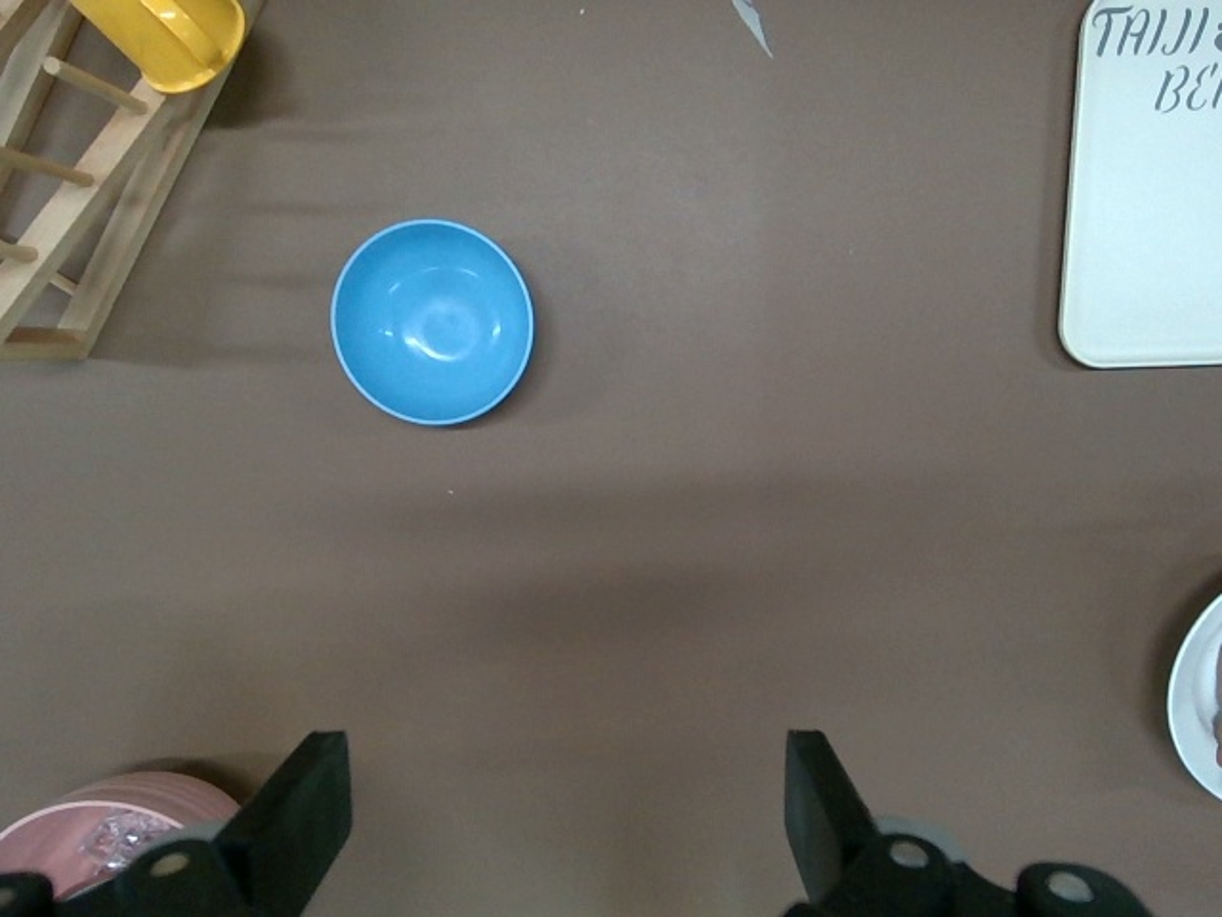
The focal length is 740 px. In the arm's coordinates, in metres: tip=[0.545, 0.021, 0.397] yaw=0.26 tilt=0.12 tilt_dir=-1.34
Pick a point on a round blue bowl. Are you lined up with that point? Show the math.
Round blue bowl: at (432, 319)
Where the gripper would land: (605, 441)
Offset right in the image ≈ -0.122 m
Offset up in the image ≈ 0.093 m
Image right, in the arm's axes = (cos(yaw), sin(yaw)) = (cos(0.26), sin(0.26)) = (0.966, 0.257)
Image up, in the arm's axes = (-sin(yaw), cos(yaw)) = (-0.257, 0.966)
Move = offset right · image right + offset up · image up = -0.122 · (0.966, 0.257) + 0.093 · (-0.257, 0.966) = (-0.142, 0.058) m
Target = tip + move = (0.545, 0.021) + (-0.142, 0.058) = (0.403, 0.079) m
Length of the move = √((-0.142)² + 0.058²) = 0.153 m
Lined up (within 0.02 m)? 0.153 ≥ 0.02, so no
